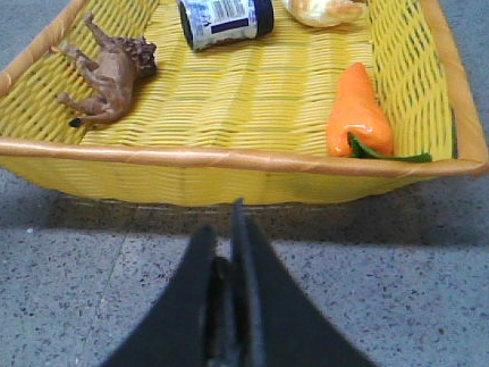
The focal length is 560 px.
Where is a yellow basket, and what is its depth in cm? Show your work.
Pixel: (225, 126)
Edges: (4, 69), (459, 60)
Apparent size = √((459 - 4)² + (69 - 60)²) = 455 px
Physical size ≈ 30.0 cm
Distance from the camera = focal length × physical size / apparent size = 560 × 30.0 / 455 = 36.9 cm
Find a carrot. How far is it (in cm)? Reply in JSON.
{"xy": [359, 115], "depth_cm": 34.4}
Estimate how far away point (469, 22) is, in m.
0.548
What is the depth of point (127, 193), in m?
0.337
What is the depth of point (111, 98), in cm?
41.1
